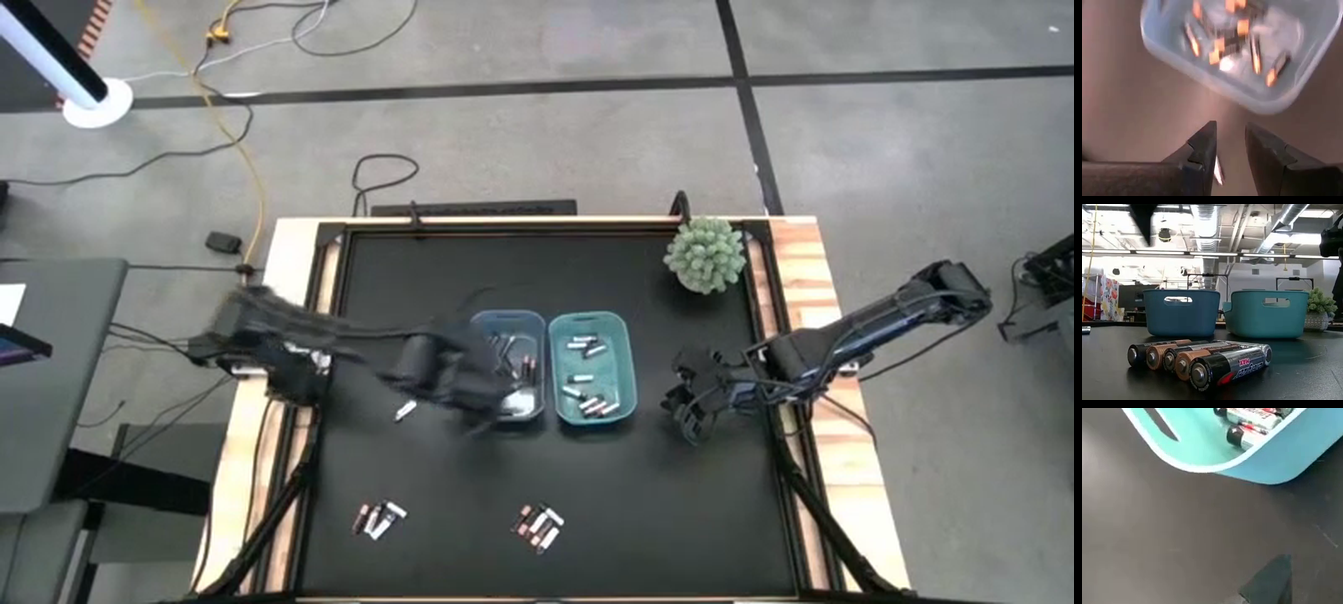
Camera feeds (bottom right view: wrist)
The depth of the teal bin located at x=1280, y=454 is 14.3 cm.
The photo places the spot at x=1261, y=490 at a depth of 20.9 cm.
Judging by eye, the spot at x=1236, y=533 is 21.4 cm from the camera.
